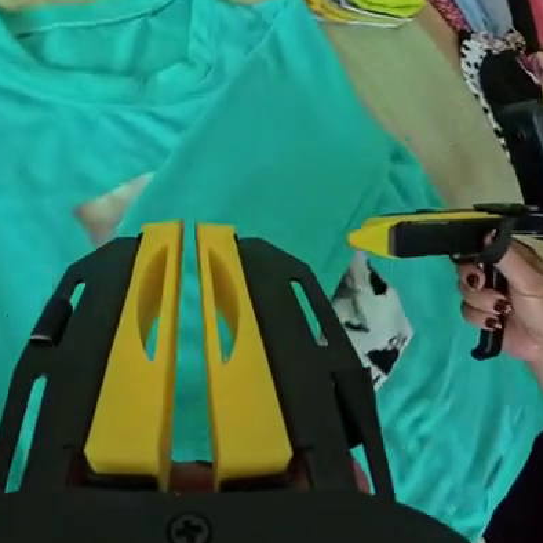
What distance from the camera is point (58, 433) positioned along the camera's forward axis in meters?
0.061

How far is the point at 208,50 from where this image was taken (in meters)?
0.321

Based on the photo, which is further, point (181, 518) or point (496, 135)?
point (496, 135)

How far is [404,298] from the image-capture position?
1.173 ft

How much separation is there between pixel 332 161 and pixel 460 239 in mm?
155

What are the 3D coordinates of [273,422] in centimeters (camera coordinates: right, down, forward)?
(0.1, 2.9, 7.2)

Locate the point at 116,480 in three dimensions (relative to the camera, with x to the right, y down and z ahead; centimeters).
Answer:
(-2.6, 3.8, 6.0)

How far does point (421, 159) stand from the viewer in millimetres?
485

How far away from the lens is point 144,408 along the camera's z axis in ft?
0.226

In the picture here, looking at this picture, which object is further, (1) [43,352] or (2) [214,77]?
(2) [214,77]

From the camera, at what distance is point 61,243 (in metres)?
0.205

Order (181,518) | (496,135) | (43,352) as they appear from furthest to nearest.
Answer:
(496,135) → (43,352) → (181,518)

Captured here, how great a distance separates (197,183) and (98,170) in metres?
0.069

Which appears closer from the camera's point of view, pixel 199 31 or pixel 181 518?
pixel 181 518

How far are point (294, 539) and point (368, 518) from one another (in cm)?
1.2

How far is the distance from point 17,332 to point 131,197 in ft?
0.376

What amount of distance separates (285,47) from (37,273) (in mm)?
329

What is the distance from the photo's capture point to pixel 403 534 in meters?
0.053

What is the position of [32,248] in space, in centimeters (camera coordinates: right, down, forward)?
(-13.6, -1.2, 19.4)

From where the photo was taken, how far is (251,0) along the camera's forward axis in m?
0.403

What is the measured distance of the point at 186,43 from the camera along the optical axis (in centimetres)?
31.3

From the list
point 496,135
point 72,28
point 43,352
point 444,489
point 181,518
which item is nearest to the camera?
point 181,518

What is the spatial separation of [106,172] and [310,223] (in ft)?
0.526
